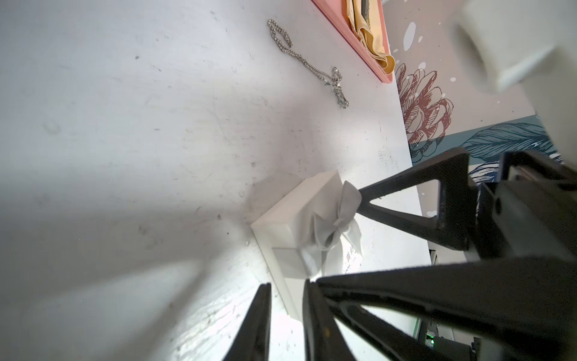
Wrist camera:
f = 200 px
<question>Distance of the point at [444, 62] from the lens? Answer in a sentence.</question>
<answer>From the viewpoint of this photo, the point at [444, 62] is 52.9 cm away.</answer>
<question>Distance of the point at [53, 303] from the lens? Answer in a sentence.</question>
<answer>From the viewpoint of this photo, the point at [53, 303] is 6.7 cm away.</answer>
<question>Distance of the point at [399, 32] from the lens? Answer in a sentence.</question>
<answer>From the viewpoint of this photo, the point at [399, 32] is 58.6 cm away.</answer>
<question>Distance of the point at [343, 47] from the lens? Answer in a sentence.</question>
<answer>From the viewpoint of this photo, the point at [343, 47] is 29.7 cm away.</answer>
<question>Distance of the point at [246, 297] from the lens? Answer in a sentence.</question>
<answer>From the viewpoint of this photo, the point at [246, 297] is 12.1 cm away.</answer>
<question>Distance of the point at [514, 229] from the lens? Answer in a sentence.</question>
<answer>From the viewpoint of this photo, the point at [514, 229] is 8.2 cm away.</answer>
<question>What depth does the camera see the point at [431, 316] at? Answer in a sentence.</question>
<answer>The camera is separated from the point at [431, 316] by 6.3 cm.</answer>
